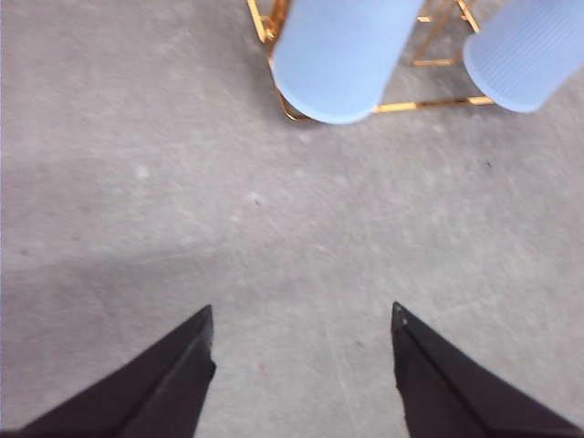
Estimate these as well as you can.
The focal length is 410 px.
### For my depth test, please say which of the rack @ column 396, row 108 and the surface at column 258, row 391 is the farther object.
the rack @ column 396, row 108

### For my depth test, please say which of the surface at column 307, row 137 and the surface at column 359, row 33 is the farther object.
the surface at column 307, row 137

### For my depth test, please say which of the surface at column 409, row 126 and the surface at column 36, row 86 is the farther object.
the surface at column 409, row 126

